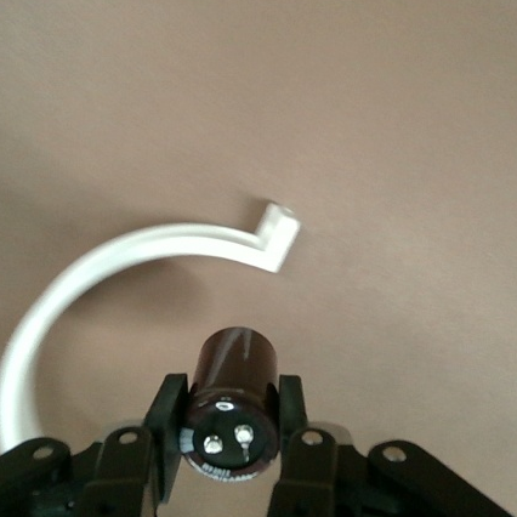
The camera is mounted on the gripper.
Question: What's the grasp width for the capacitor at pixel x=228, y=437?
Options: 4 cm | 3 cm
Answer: 3 cm

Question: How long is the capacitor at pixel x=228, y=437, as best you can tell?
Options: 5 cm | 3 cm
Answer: 5 cm

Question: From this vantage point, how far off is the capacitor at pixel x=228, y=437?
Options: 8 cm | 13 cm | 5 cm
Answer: 13 cm

